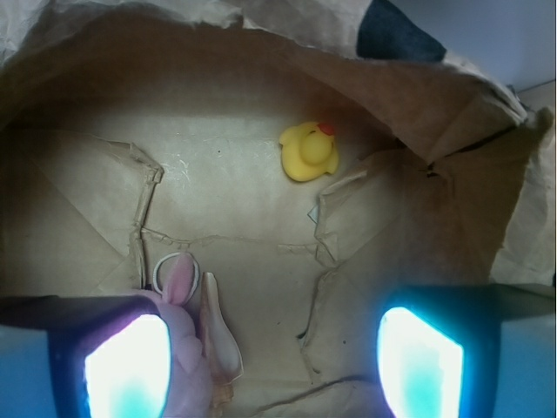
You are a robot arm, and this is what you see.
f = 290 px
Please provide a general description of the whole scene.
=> The camera looks down into what appears to be a creased brown paper bag. A yellow toy duck lies towards the top, while a pink item resembling a plush toy and a pale, elongated object lie towards the lower left. Two gripper fingers with brightly glowing, bluish-white faces are visible at the lower left and lower right.
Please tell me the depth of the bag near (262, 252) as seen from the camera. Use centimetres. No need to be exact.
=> 17
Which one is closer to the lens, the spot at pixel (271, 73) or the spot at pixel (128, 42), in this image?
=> spot at pixel (128, 42)
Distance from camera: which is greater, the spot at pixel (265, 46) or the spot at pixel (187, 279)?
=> spot at pixel (187, 279)
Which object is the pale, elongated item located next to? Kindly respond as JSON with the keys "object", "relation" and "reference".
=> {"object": "pale elongated item", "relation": "next to", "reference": "pink plush-like toy"}
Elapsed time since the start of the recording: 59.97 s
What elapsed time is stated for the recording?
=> 59.97 s
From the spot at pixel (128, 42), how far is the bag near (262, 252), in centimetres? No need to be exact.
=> 13
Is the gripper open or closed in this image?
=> The gripper is open.
